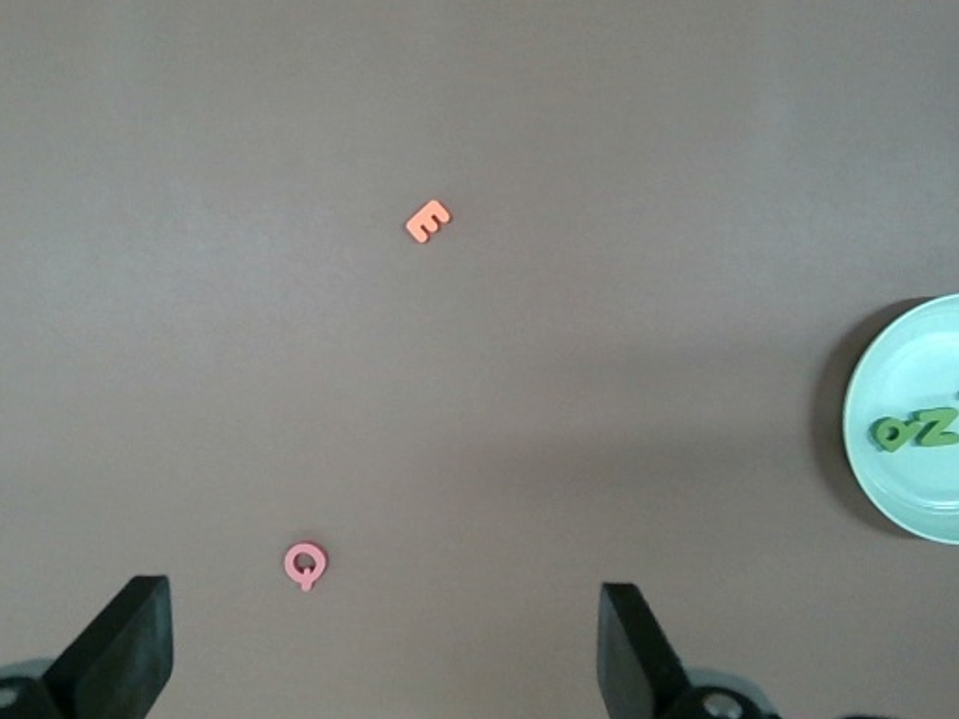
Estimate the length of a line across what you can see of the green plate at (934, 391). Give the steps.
True span: about 18.9 cm
Edges: (934, 301), (934, 539)
Span in the image = 539 - 301 = 238 px
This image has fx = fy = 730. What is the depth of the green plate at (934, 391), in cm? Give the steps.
Depth = focal length * true span / span in the image = 730 * 18.9 / 238 = 58.0 cm
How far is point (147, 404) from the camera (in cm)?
58.4
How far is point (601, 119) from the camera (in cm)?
57.4
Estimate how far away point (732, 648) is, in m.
0.596
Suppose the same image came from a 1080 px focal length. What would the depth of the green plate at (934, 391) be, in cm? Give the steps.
Depth = focal length * true span / span in the image = 1080 * 18.9 / 238 = 85.8 cm
